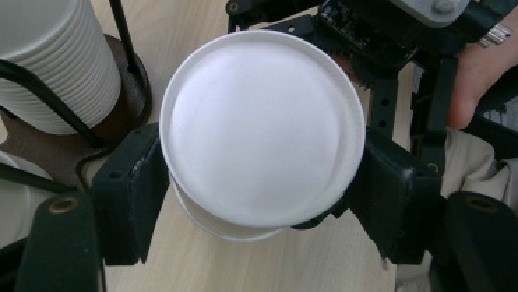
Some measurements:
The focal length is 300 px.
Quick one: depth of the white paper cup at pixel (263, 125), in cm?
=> 8.2 centimetres
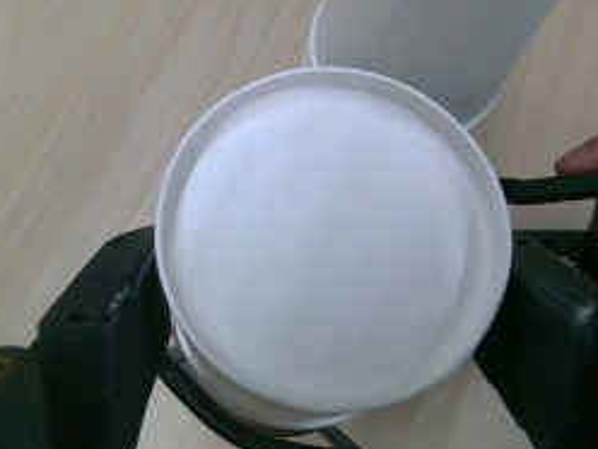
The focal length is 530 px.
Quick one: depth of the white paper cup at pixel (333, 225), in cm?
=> 8.2 centimetres
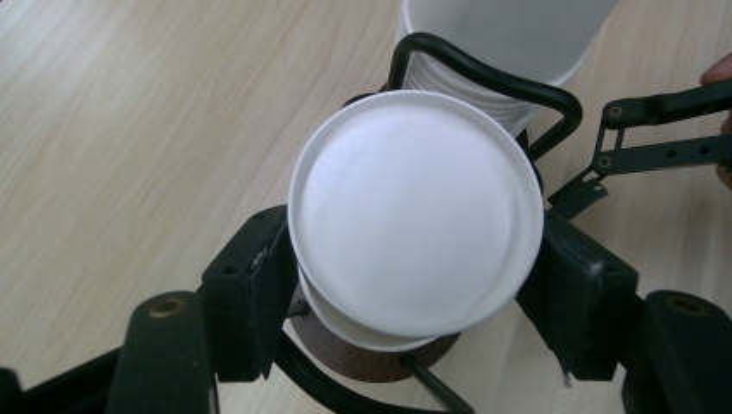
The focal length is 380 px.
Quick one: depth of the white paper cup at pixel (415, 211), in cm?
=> 8.1 centimetres
